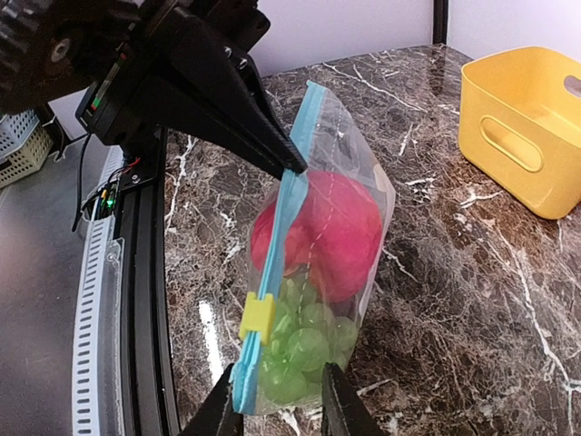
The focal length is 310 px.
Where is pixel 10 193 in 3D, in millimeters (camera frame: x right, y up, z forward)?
(-652, 60, 548)

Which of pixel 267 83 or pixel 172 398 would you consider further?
pixel 267 83

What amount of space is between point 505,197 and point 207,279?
1.182ft

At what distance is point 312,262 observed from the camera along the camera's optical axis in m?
0.131

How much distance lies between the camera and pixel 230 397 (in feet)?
0.240

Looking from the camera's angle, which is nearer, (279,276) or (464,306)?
(279,276)

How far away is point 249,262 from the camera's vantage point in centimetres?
32.1

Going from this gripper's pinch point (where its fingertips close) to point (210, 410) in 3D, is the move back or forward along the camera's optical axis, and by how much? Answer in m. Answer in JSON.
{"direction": "back", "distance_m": 0.027}

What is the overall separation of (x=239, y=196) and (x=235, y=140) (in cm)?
26.5

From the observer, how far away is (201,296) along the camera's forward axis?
301 mm

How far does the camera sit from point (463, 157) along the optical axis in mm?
367

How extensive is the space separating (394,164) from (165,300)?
12.51 inches

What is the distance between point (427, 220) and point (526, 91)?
360 millimetres

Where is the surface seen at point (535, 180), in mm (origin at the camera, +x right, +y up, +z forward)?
(272, 41, 256)

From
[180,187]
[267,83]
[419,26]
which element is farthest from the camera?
[419,26]

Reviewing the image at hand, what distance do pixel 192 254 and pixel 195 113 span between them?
0.806 feet

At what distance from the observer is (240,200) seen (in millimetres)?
384

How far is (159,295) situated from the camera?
1.014ft

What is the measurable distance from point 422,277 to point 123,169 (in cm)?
46.1

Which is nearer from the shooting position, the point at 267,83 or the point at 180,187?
the point at 180,187

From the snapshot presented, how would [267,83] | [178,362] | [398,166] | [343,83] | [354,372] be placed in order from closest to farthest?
[354,372] → [178,362] → [398,166] → [343,83] → [267,83]

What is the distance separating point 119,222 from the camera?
400 mm

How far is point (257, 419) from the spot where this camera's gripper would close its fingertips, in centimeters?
16.5

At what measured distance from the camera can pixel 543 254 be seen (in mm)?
252

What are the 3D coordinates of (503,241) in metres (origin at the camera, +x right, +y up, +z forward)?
(0.238, -0.024, 0.276)

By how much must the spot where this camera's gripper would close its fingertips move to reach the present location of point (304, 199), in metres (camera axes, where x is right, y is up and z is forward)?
(0.009, 0.060, 0.039)

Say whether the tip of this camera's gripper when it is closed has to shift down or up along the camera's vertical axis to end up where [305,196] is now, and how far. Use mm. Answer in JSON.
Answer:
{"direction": "up", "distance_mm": 61}
